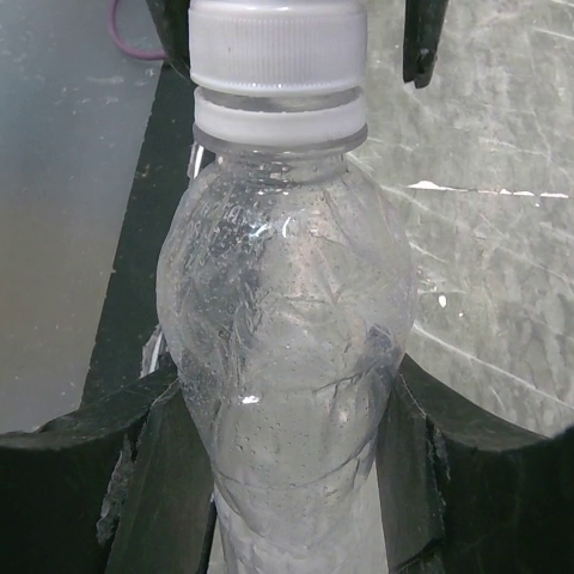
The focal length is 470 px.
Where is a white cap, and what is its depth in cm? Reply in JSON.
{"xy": [252, 47], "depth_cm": 6.8}
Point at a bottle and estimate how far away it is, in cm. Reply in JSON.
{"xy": [287, 286], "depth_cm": 8.3}
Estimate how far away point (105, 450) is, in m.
0.063
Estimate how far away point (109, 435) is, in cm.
6.9
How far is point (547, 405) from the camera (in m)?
0.297
